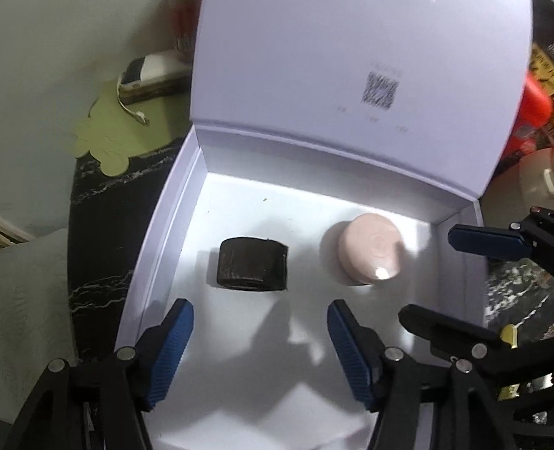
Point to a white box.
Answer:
(153, 258)

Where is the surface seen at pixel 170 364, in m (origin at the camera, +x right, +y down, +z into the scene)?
(-0.038, 0.050, 0.076)

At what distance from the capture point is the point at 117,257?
151 millimetres

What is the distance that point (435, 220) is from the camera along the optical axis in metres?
0.19

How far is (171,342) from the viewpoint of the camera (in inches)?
3.25

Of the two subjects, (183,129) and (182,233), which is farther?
(183,129)

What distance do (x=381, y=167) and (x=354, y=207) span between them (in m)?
0.04

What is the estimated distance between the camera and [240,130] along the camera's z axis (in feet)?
0.50

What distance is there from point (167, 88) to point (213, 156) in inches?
4.60

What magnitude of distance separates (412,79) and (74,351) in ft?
0.93

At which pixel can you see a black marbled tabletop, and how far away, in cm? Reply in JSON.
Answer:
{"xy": [99, 217], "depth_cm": 16.1}

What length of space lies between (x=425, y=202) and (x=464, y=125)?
0.07 meters

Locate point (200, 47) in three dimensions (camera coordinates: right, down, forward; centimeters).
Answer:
(-4.3, -10.5, 12.0)

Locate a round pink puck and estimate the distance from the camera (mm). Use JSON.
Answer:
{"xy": [370, 254], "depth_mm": 154}

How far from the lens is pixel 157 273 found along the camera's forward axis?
0.404 ft

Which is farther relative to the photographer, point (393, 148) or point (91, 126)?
point (91, 126)

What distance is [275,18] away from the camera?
0.352 ft

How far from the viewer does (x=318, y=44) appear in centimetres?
11.4

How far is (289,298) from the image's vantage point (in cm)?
15.2

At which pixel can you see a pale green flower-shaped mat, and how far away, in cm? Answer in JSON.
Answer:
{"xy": [111, 133], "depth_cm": 18.8}

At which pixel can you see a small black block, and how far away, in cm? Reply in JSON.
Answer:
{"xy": [253, 263], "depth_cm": 13.1}

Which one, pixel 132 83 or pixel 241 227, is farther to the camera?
pixel 132 83
